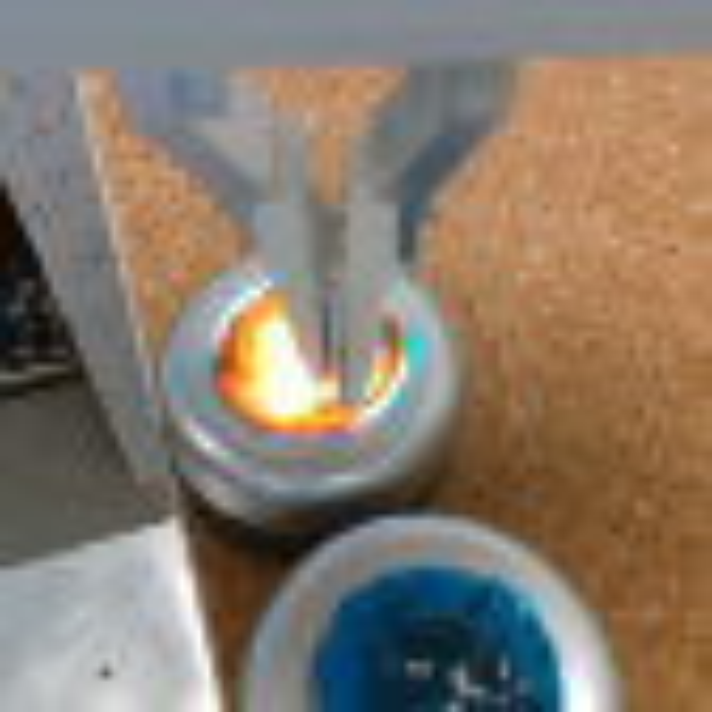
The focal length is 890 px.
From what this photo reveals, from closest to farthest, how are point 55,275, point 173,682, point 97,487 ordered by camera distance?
1. point 173,682
2. point 55,275
3. point 97,487

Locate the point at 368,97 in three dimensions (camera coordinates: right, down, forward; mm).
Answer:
(1, -88, 301)

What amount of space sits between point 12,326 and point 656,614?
168.6 cm

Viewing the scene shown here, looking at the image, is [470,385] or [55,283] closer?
[470,385]

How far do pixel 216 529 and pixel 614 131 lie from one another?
0.18 metres

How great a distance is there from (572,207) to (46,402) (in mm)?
1576

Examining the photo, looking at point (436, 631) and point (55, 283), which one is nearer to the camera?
point (436, 631)

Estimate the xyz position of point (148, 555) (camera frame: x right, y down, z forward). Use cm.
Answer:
(-16.0, 14.7, 66.5)

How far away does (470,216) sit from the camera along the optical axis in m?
0.27

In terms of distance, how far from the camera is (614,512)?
0.710ft

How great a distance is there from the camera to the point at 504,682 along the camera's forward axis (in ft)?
0.50

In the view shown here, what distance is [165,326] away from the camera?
0.25 meters

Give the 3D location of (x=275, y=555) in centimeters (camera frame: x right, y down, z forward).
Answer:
(-2.0, 4.5, 20.4)

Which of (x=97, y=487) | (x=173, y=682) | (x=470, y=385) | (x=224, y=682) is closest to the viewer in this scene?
(x=224, y=682)

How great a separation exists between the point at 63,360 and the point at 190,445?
1581 millimetres

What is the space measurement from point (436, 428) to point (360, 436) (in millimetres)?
18

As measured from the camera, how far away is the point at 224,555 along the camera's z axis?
0.686ft

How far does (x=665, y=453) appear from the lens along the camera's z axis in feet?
0.74

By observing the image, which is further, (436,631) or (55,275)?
(55,275)

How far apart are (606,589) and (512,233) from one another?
110mm

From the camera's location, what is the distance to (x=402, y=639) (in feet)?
0.51

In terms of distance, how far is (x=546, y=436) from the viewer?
22.8cm

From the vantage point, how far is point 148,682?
0.61 m
